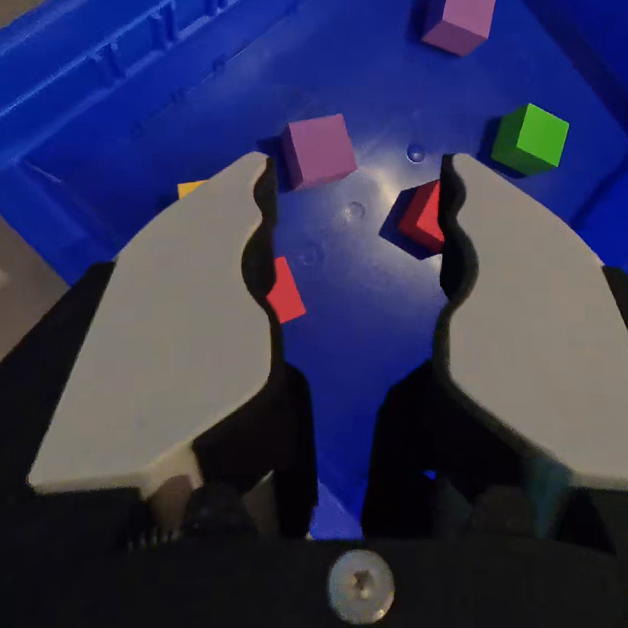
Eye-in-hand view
Please tell me whether the surface at (12, 282) or the surface at (119, 392) is farther from the camera. Return JSON. -> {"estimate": "surface at (12, 282)"}
What depth does the camera see the surface at (232, 77) at, in centimetres? Return JSON. -> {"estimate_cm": 24.7}
How far apart, point to point, are the surface at (12, 282) and the surface at (269, 242), in centimetres? Return JSON. -> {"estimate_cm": 17.5}
